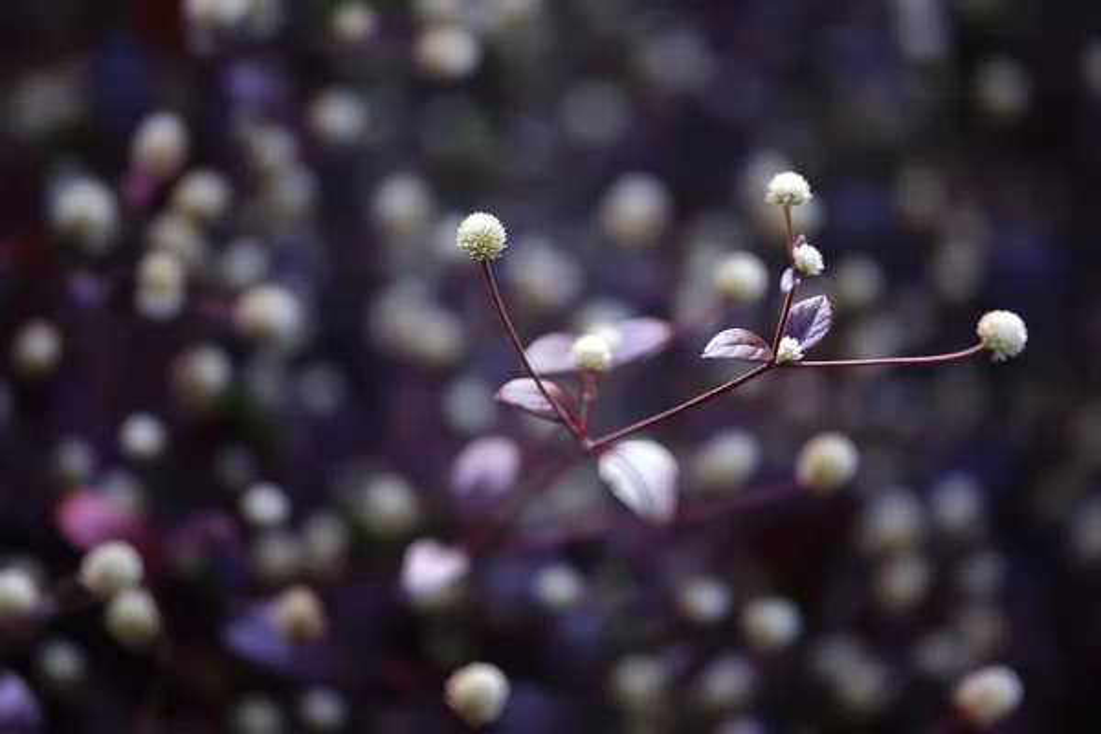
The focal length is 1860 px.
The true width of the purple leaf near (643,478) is 0.6in.
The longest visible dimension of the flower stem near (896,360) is 1.6in.
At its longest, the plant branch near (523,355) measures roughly 1.8in.
